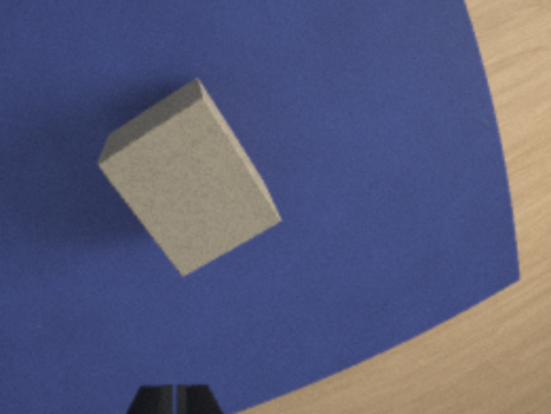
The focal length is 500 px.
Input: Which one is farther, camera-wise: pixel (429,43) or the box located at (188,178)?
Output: Farther: pixel (429,43)
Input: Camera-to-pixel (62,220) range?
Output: Close to 307 mm.
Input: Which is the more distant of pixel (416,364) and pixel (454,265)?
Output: pixel (416,364)
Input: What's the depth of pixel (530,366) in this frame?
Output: 1590 mm from the camera.
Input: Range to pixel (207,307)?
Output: 357 mm or so.
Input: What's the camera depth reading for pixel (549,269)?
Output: Pixel (549,269) sits about 1401 mm away.
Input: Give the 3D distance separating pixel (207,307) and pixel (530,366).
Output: About 1660 mm apart.
